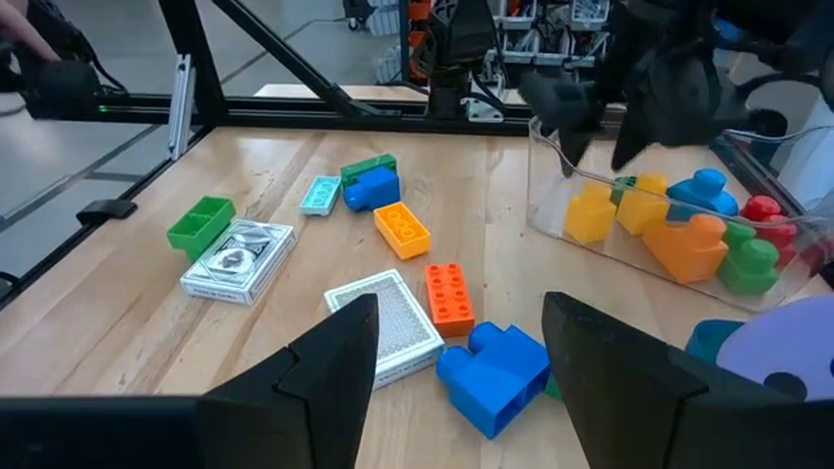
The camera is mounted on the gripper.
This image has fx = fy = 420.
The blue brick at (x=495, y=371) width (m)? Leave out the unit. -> 0.069
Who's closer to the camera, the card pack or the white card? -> white card
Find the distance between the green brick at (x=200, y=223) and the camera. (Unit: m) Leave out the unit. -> 0.406
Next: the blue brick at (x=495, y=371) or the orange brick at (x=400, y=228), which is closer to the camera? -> blue brick
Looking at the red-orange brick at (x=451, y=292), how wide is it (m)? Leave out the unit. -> 0.033
